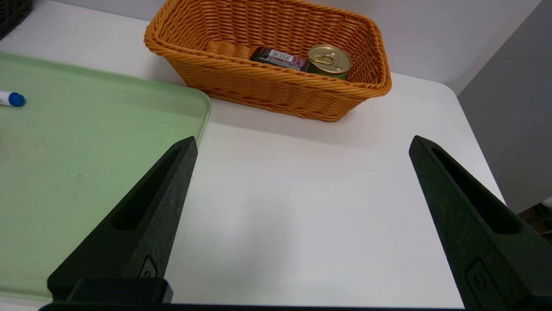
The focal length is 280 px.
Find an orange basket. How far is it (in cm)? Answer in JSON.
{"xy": [205, 33], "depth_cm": 44.2}
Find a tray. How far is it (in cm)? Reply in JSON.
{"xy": [100, 120], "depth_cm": 33.3}
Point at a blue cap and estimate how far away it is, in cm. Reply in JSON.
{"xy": [16, 98], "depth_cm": 31.5}
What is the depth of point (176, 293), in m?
0.238
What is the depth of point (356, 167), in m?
0.358
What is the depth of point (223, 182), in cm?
31.2
